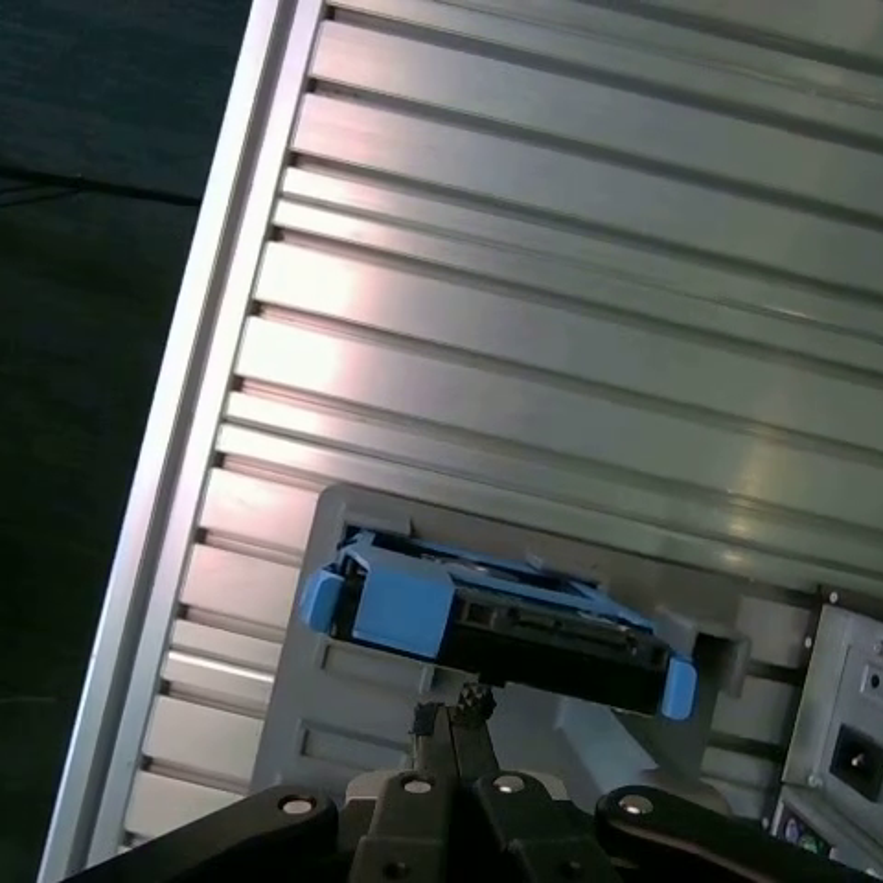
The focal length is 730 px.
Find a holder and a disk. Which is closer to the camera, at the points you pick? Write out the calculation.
Holder: at (300, 727), depth ~ 35.1 cm
Disk: at (504, 619), depth ~ 21.6 cm
Compare the depths: 21.6 < 35.1
Closer to the camera: disk
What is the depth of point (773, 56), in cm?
37.1
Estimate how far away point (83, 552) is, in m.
1.195
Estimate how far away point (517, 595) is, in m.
0.245
